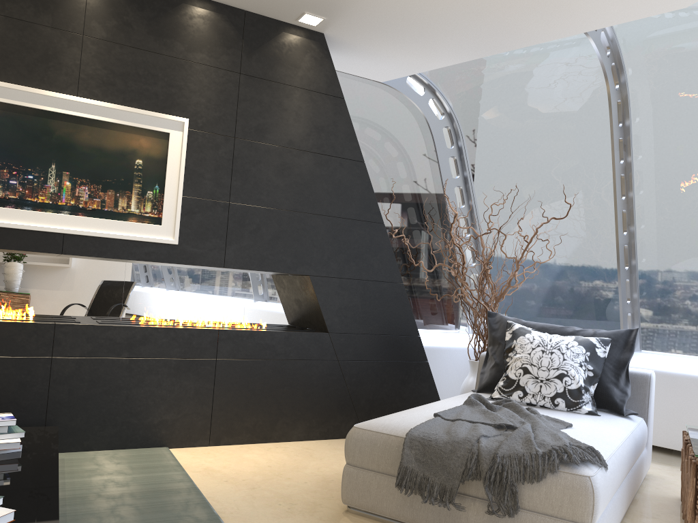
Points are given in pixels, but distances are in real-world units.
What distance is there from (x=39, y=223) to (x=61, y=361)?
803 mm

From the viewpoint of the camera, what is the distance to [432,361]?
5.48m

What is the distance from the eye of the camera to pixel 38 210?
345cm

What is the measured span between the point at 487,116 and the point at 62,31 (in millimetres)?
3729

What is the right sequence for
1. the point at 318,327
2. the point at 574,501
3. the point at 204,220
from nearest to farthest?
the point at 574,501 → the point at 204,220 → the point at 318,327

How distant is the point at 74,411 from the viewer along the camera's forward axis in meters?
3.54

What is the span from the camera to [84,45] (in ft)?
11.8

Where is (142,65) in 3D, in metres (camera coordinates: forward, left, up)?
(3.74, 1.28, 1.22)

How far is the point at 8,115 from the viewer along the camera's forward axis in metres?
3.39

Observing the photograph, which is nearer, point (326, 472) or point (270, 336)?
point (326, 472)

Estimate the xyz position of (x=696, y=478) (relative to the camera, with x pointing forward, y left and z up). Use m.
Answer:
(2.85, -1.64, -1.02)

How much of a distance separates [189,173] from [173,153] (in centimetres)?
16

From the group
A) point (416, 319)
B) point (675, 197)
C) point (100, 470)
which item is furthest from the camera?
point (416, 319)

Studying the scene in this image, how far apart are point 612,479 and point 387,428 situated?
1.01 metres

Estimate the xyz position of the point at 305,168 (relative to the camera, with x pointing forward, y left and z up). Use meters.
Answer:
(4.25, 0.31, 0.65)

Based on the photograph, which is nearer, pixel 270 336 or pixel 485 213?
pixel 270 336

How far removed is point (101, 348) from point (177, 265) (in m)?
0.81

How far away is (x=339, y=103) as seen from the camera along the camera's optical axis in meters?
4.39

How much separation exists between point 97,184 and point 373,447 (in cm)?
223

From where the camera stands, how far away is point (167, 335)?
149 inches

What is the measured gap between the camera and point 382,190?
5643 mm

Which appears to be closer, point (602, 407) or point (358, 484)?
point (358, 484)

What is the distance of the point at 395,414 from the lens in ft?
10.4
